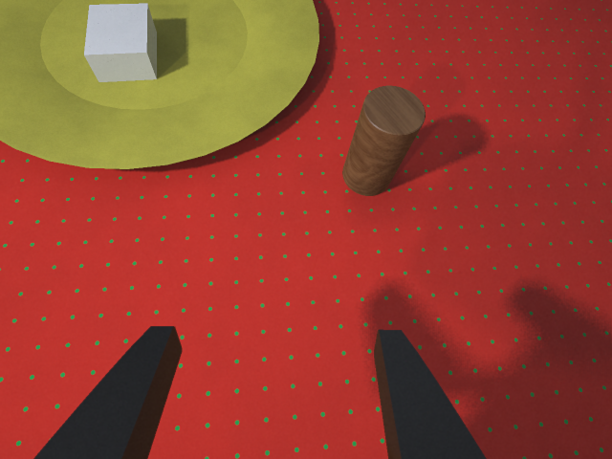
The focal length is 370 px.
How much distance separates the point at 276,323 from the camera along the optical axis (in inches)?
7.96

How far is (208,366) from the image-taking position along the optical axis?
0.625ft

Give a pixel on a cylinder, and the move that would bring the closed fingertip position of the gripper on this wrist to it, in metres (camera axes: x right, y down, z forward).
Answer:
(382, 139), offset (0.047, -0.079, 0.075)

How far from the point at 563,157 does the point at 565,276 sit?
0.306ft

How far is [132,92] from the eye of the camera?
25.3cm

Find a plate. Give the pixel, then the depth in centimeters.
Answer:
(167, 115), 24.4 centimeters

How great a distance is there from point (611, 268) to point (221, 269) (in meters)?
0.241

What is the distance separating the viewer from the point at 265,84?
256 mm

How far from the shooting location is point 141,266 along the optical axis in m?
0.209

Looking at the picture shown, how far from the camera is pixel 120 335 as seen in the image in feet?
0.634

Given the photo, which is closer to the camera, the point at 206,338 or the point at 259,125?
the point at 206,338

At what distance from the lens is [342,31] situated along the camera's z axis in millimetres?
302

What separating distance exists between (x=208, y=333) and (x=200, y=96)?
0.160 m

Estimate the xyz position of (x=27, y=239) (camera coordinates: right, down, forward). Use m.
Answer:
(-0.157, 0.006, 0.210)

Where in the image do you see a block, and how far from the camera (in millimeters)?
(121,42), 241 millimeters

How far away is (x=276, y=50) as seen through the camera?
10.68 inches

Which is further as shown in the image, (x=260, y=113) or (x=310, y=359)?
(x=260, y=113)

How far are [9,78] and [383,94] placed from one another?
0.787ft

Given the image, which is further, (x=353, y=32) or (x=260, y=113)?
(x=353, y=32)

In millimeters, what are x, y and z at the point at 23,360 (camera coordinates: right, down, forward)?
(-141, 65, 185)
